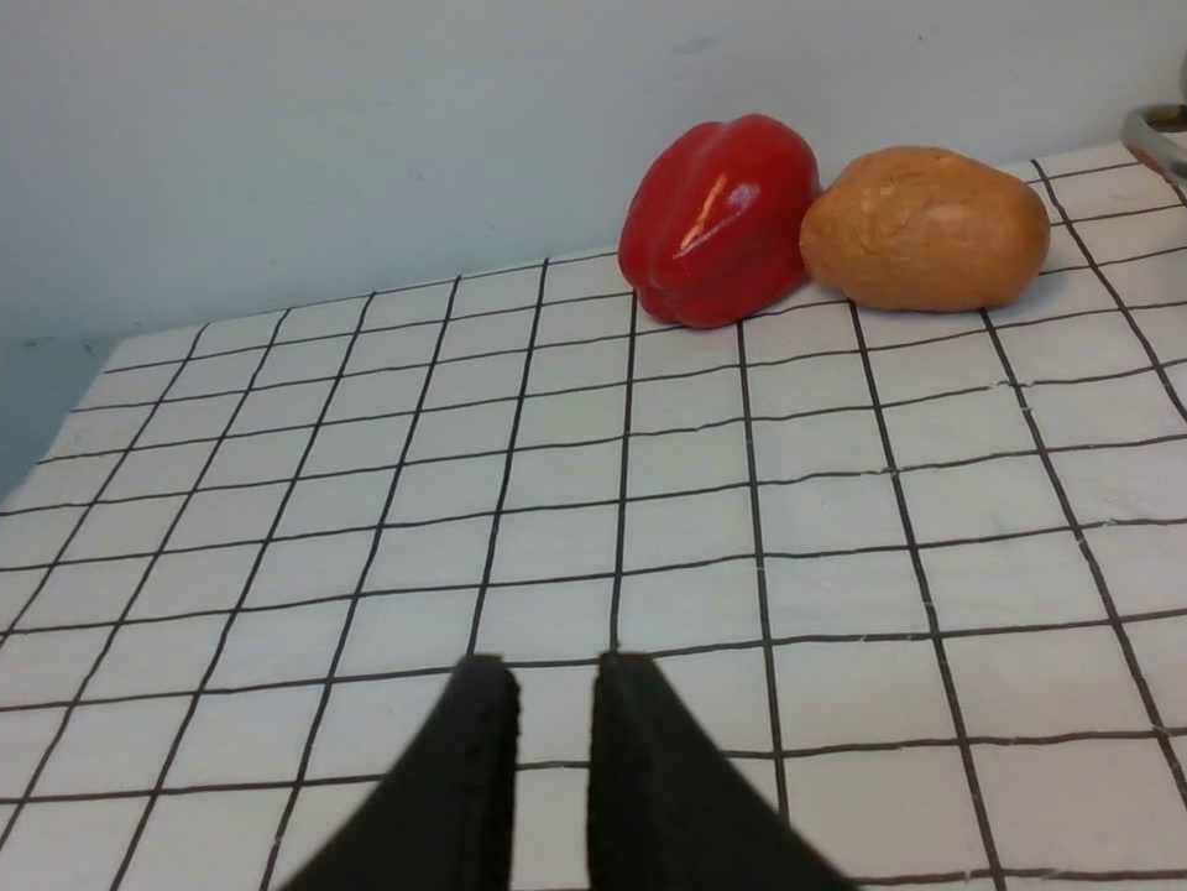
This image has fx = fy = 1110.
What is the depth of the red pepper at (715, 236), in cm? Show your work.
Physical size ~ 8.8 cm
Endpoints: (702, 327), (734, 120)
Apparent size = sqrt((734 - 702)**2 + (327 - 120)**2) = 209 px
Depth = focal length * physical size / apparent size = 1110 * 8.8 / 209 = 46.7 cm
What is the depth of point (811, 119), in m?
0.54
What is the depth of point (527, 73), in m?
0.53
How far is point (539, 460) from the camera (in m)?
0.42
